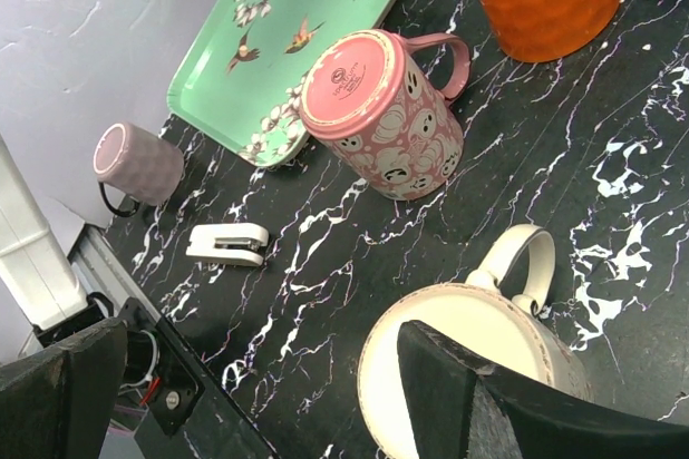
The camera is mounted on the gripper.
A graduated filter darkens the photo progressively toward its bottom edge. Which of the pink ceramic mug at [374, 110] or the pale beige curved handle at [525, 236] gets darkened more?
Answer: The pale beige curved handle.
Is the x-value of the pink ceramic mug larger than that of the pale beige curved handle in the image?
Answer: No.
Copying the photo's arrangement of the pale beige curved handle and the pink ceramic mug onto a shelf, which side would the pale beige curved handle occupy, right or left?
Answer: Right.
